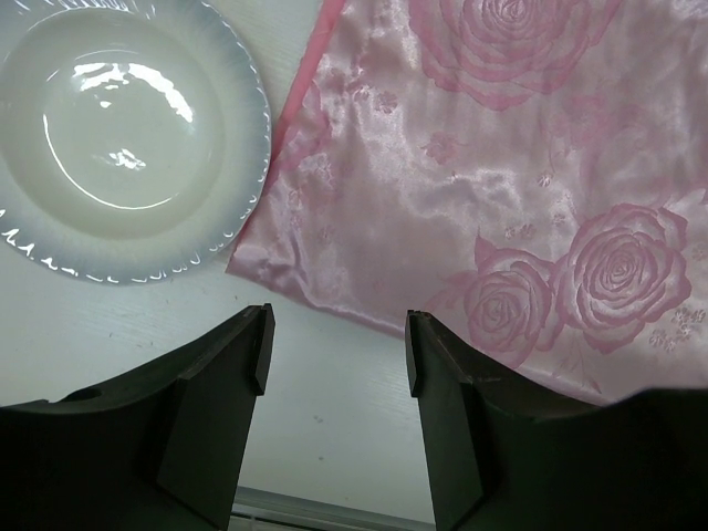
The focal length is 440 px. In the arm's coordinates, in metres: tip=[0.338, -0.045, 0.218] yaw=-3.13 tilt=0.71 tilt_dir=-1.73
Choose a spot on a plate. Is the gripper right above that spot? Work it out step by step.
Plate: pixel (136, 113)
Going straight down, the gripper lands at: (311, 245)
Offset right in the picture ≈ -0.126 m
Offset up in the picture ≈ 0.096 m
Picture right, in the arm's axes = (cos(yaw), sin(yaw)) = (cos(-3.13), sin(-3.13)) = (-1.000, -0.012)
Picture up, in the arm's axes = (-sin(yaw), cos(yaw)) = (0.012, -1.000)
Move = offset right × picture right + offset up × picture up = -0.126 × (-1.000, -0.012) + 0.096 × (0.012, -1.000) = (0.127, -0.094) m
Goal = tip + move = (0.338, -0.045) + (0.127, -0.094) = (0.465, -0.139) m
Length of the move = √(0.127² + (-0.094)²) = 0.158 m
Lined up (within 0.02 m)? 0.158 ≥ 0.02, so no
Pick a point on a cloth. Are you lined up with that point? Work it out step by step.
Cloth: pixel (490, 166)
Going straight down, the gripper lands at: (311, 245)
Offset right in the picture ≈ 0.145 m
Offset up in the picture ≈ 0.062 m
Picture right, in the arm's axes = (cos(yaw), sin(yaw)) = (cos(-3.13), sin(-3.13)) = (-1.000, -0.012)
Picture up, in the arm's axes = (-sin(yaw), cos(yaw)) = (0.012, -1.000)
Move = offset right × picture right + offset up × picture up = 0.145 × (-1.000, -0.012) + 0.062 × (0.012, -1.000) = (-0.144, -0.064) m
Goal = tip + move = (0.338, -0.045) + (-0.144, -0.064) = (0.194, -0.109) m
Length of the move = √((-0.144)² + (-0.064)²) = 0.158 m
Lined up (within 0.02 m)? 0.158 ≥ 0.02, so no
